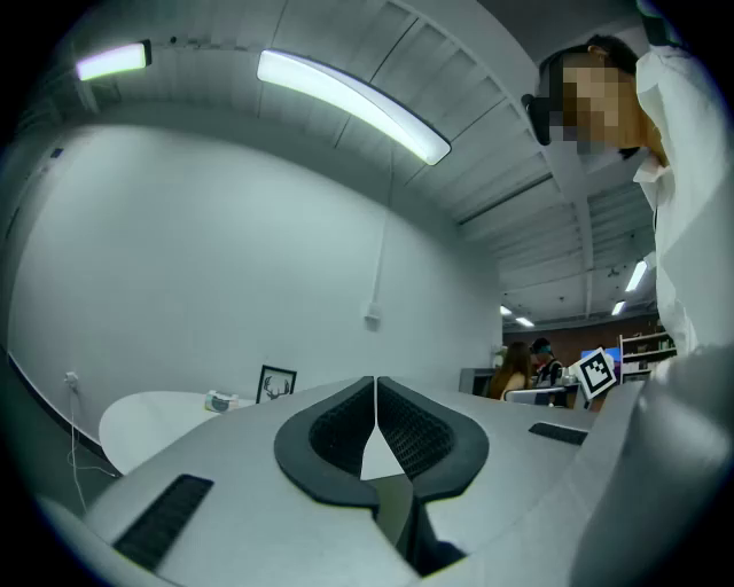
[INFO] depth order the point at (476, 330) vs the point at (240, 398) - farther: the point at (476, 330)
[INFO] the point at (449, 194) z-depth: 145.7 cm
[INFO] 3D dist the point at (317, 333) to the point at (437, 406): 89.5 cm
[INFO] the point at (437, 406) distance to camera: 6.9 cm
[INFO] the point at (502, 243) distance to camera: 185.4 cm
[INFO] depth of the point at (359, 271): 108.1 cm
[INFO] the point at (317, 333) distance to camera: 89.0 cm
